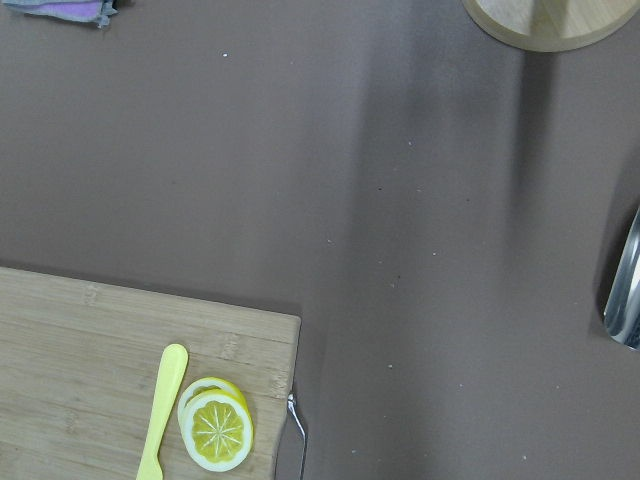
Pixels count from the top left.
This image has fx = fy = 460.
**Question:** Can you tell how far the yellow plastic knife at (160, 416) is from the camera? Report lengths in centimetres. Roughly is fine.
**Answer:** Approximately 38 cm.

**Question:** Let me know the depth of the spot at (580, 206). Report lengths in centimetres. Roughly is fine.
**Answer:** Approximately 35 cm.

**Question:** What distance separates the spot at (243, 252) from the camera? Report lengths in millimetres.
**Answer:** Approximately 394 mm.

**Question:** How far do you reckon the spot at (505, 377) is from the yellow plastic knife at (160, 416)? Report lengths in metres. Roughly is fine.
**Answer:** Approximately 0.27 m.

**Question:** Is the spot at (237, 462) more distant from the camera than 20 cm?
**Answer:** Yes.

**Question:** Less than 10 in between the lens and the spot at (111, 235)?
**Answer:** No.

